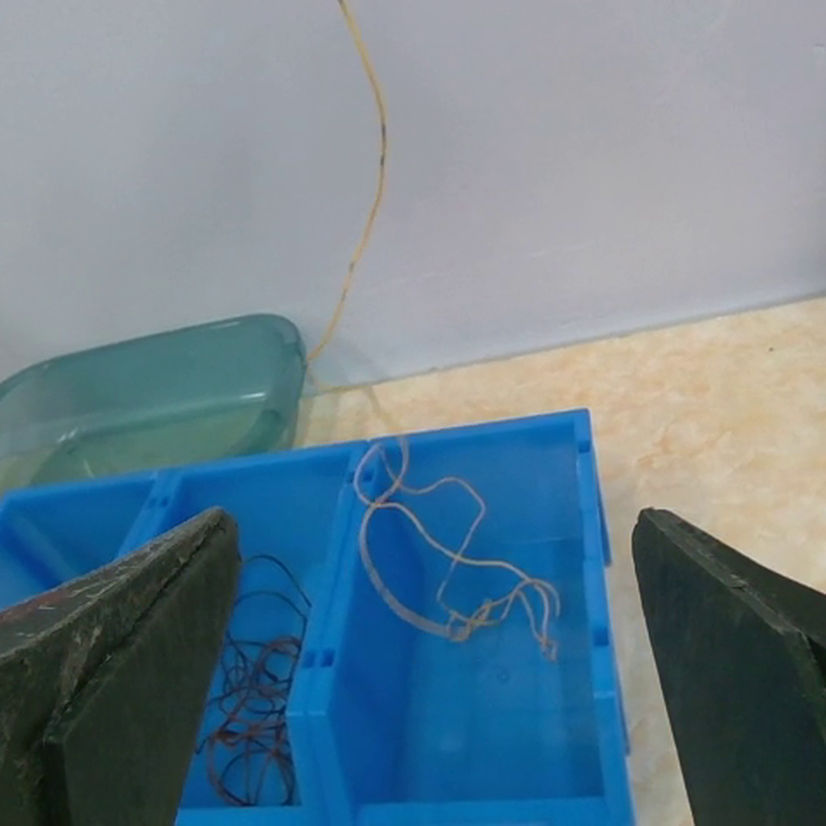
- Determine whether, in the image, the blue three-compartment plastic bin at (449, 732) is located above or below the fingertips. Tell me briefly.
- The blue three-compartment plastic bin at (449, 732) appears below the fingertips in the image.
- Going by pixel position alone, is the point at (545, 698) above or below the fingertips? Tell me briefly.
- The point at (545, 698) appears below the fingertips in the image.
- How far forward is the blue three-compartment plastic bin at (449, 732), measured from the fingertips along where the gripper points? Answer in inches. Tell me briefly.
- 2.6 inches forward.
